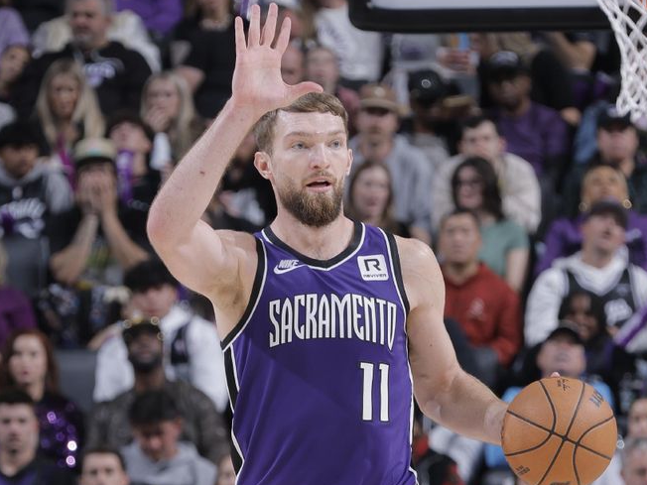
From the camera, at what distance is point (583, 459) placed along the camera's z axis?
9.30m

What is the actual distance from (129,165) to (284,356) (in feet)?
36.0

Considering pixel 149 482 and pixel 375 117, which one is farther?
pixel 375 117

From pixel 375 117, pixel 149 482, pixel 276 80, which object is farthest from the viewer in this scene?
pixel 375 117

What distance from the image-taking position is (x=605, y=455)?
30.7ft

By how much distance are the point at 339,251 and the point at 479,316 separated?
8624 mm

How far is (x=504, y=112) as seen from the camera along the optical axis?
21.7 m

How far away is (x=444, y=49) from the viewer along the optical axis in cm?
2263

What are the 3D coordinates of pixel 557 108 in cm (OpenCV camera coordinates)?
(171, -98, 2207)

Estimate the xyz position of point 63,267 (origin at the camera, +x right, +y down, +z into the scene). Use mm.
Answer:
(-1670, 159, 19384)

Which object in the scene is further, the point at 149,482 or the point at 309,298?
the point at 149,482

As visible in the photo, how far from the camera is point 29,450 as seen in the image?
16682 mm

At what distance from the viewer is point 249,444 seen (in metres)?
9.72

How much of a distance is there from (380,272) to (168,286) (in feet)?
27.6

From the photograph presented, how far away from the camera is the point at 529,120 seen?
70.4ft

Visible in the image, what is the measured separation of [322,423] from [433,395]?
77 centimetres

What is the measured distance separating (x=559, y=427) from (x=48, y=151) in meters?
11.7

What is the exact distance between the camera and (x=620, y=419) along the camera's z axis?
57.0 feet

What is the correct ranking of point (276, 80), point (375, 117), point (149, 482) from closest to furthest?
point (276, 80) < point (149, 482) < point (375, 117)

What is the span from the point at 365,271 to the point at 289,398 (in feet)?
1.82

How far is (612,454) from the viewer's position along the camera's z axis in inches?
376

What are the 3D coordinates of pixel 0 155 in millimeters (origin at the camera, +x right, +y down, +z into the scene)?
(-2166, -585, 20277)
